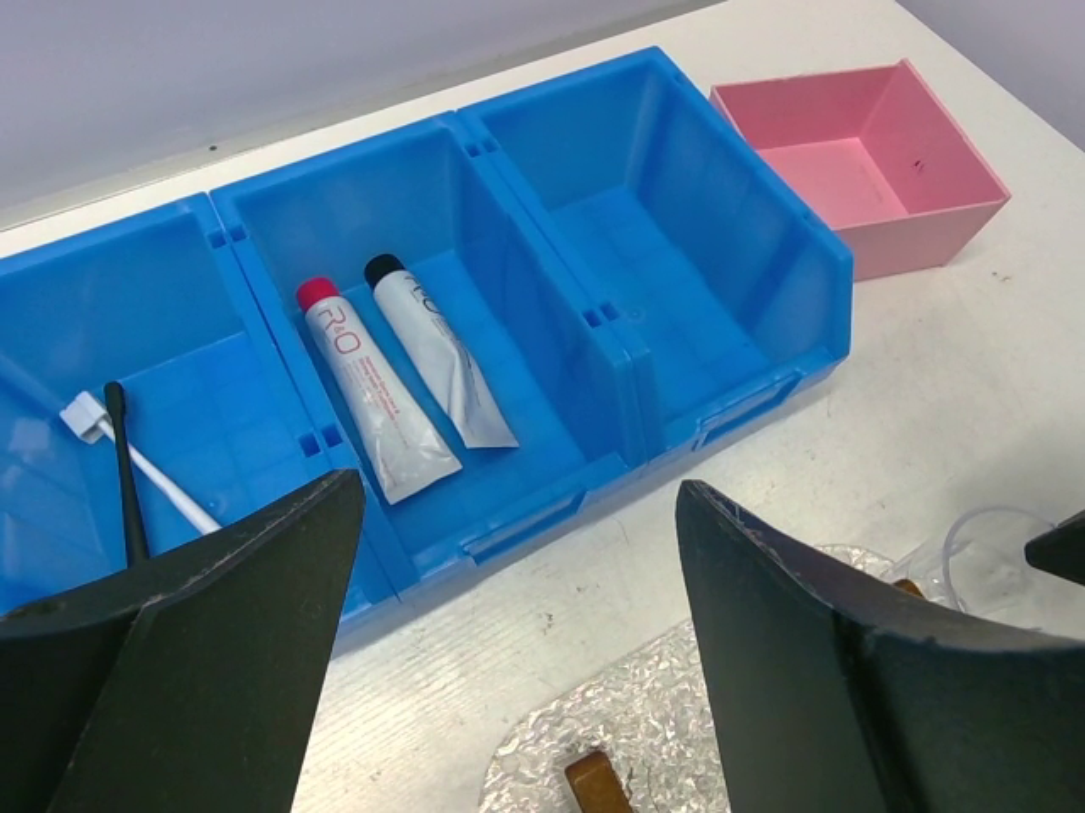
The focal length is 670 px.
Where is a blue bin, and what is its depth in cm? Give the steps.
Position in the image: (717, 278)
Endpoints: (588, 69), (776, 403)
Size in pixels = sqrt((776 - 588)**2 + (403 - 69)**2) = 383 px
Physical size ~ 24.5 cm
Distance from the camera = focal length * physical size / size in pixels = 670 * 24.5 / 383 = 42.9 cm
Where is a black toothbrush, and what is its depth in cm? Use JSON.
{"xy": [114, 410], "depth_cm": 39.5}
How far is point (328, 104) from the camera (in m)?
0.57
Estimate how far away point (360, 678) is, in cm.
36.1
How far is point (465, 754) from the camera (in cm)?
34.8
